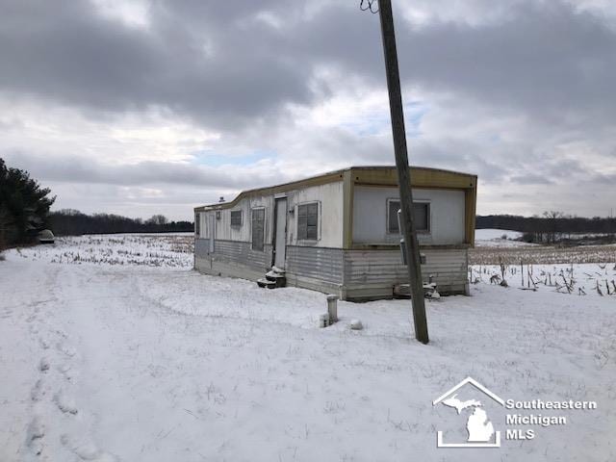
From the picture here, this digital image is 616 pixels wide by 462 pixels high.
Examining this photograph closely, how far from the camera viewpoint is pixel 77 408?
4.69 metres

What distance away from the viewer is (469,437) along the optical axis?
4.20 meters

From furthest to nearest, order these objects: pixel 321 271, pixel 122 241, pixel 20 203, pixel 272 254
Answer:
pixel 122 241
pixel 20 203
pixel 272 254
pixel 321 271

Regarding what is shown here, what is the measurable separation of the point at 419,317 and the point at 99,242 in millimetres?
50711

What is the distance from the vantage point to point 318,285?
12.2m

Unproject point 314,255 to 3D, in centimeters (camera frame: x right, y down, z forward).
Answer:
(17, 65, 1252)

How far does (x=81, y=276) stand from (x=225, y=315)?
1105 cm

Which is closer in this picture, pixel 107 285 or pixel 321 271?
pixel 321 271

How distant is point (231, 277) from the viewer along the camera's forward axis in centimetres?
1894

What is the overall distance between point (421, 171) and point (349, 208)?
227 cm

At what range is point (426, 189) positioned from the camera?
40.0 ft

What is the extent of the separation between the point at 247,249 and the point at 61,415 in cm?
1269

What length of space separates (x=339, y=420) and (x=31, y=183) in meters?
45.3

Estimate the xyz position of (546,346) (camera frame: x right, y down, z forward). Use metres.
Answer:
(3.55, 1.73, 7.02)

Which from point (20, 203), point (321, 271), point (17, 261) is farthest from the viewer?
point (20, 203)

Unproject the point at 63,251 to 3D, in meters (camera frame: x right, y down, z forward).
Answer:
(-18.57, 1.57, 35.69)

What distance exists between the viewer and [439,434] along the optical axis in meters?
4.22

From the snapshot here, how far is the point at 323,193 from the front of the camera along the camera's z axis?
12070 millimetres

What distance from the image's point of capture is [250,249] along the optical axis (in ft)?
55.5

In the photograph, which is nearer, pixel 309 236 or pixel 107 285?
pixel 309 236

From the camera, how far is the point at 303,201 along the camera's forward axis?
515 inches

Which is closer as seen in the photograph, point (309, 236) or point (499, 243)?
point (309, 236)

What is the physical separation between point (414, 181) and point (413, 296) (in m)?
5.31
